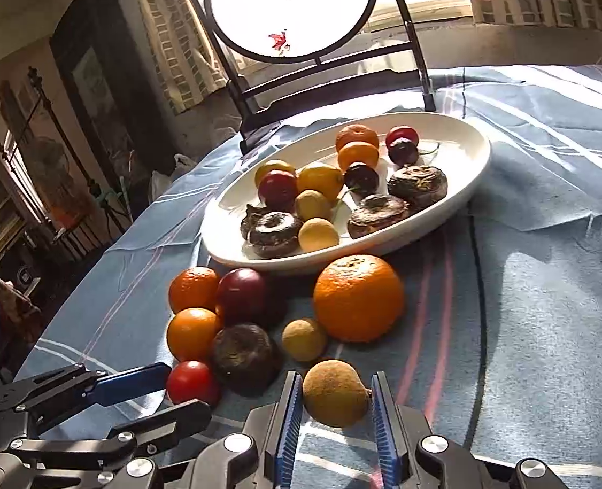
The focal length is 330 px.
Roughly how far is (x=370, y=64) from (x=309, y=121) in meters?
0.753

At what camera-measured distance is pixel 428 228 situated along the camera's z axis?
178 mm

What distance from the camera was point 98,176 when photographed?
1.851 m

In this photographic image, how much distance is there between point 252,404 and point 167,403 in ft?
0.225

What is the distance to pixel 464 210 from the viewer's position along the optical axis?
0.202 metres

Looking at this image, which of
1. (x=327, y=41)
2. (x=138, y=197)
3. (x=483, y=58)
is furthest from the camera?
(x=138, y=197)

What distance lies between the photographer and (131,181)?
67.73 inches

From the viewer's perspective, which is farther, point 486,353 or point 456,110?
point 456,110

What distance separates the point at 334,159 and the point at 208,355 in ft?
0.818

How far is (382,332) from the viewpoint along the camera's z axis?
148 mm

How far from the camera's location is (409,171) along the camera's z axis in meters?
0.220

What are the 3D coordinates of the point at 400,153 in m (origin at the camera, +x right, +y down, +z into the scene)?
(0.084, -0.082, 0.273)

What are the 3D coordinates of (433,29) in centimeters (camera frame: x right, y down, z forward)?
(42.4, -78.2, 91.2)

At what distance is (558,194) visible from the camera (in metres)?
0.167

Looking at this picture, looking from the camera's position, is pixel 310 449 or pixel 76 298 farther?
pixel 76 298

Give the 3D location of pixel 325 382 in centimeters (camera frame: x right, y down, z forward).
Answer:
(0.8, 4.9, 10.9)

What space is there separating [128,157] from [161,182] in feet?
1.745

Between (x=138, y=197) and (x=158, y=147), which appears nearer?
(x=158, y=147)

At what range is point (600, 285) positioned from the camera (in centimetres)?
11.8

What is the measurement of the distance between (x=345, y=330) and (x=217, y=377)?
7.4 cm

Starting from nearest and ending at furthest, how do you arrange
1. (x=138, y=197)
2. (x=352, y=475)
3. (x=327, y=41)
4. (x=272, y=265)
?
(x=352, y=475), (x=272, y=265), (x=327, y=41), (x=138, y=197)

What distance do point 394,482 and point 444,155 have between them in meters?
0.267

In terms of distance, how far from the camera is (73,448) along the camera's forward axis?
0.095 meters
